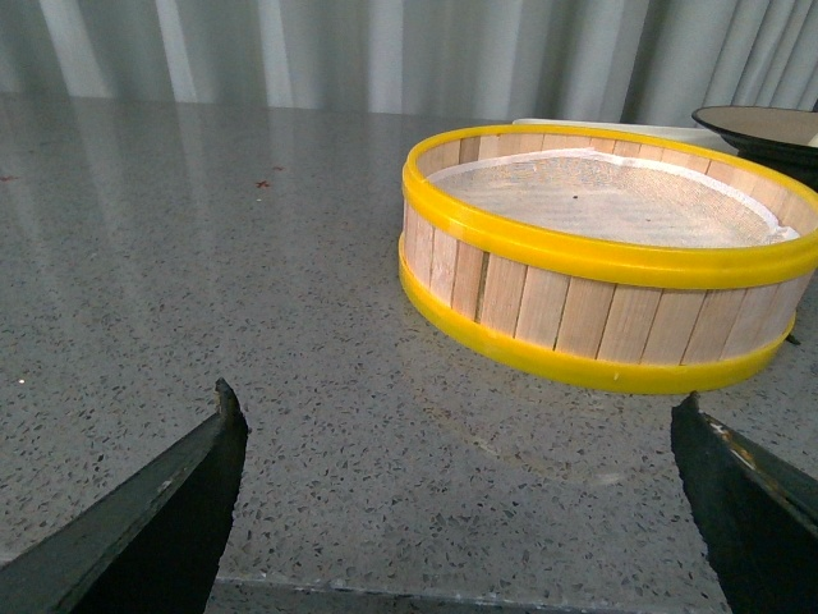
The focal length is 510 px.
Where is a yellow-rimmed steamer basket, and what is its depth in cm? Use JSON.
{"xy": [617, 316], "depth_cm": 20.5}
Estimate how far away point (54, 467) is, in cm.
17.6
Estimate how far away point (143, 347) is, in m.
0.237
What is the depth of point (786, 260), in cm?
20.3
